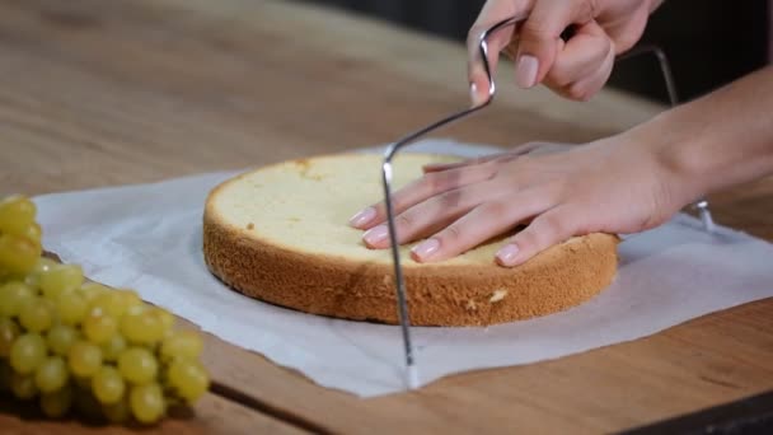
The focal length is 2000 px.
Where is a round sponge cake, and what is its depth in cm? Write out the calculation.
Pixel: (356, 280)
Edges: (204, 219), (608, 284)
Span in pixels = √((608 − 204)² + (284 − 219)²) = 409 px
True span ≈ 22.5 cm
Depth = focal length × true span / span in pixels = 2000 × 22.5 / 409 = 110.0 cm
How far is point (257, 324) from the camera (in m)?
1.07
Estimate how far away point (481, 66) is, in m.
1.08
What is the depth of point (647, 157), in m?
1.15
